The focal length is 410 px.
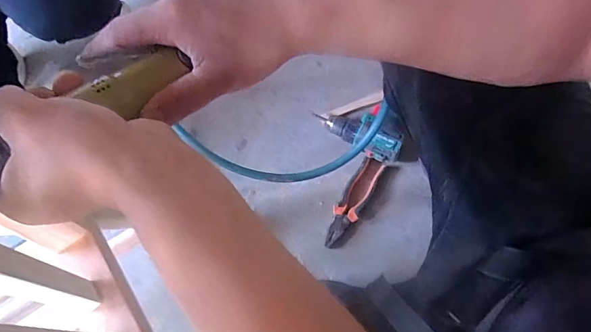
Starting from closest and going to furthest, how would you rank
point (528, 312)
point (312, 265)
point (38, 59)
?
point (528, 312) → point (312, 265) → point (38, 59)

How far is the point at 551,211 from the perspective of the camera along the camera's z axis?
1.188 feet

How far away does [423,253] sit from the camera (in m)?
0.77

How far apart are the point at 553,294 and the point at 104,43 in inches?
15.63

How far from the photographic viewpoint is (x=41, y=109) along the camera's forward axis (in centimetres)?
22.3

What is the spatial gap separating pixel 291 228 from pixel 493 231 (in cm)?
46.6

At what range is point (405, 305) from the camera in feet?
1.60

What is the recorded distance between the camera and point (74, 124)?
0.22 metres

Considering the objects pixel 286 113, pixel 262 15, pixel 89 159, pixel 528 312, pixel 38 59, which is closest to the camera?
pixel 89 159

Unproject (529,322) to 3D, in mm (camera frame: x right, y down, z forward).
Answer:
(194, 130, 340)

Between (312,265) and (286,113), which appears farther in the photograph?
(286,113)

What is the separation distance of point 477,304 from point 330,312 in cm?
25.6

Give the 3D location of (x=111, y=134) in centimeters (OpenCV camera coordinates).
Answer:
(-9.9, -1.7, 22.1)

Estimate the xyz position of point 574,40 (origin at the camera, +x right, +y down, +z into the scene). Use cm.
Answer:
(19.6, -8.8, 28.9)

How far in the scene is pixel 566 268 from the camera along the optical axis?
34.8 cm

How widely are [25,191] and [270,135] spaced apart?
2.135 feet

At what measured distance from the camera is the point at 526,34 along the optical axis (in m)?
0.29

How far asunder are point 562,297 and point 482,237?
0.08 m

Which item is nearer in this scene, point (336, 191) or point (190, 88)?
point (190, 88)

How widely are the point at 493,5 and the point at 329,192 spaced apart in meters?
0.56

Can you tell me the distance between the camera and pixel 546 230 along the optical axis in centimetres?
36.5

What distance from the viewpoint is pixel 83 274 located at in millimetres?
447

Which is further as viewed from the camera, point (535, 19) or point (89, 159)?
point (535, 19)
